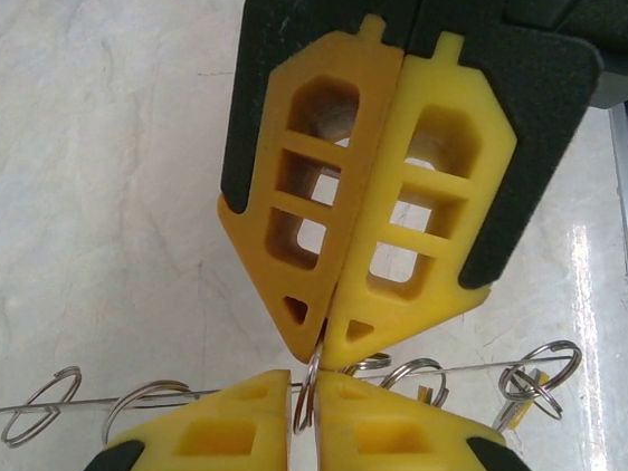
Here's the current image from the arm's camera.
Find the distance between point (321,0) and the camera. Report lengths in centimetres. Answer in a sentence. The z-distance from the camera to point (321,0) is 6 centimetres.
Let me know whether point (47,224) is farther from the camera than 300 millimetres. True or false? true
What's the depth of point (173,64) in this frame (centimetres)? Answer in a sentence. The distance between the lens and point (173,64) is 42 centimetres.
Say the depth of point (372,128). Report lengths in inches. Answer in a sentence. Point (372,128) is at a depth of 3 inches.
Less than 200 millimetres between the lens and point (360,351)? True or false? true
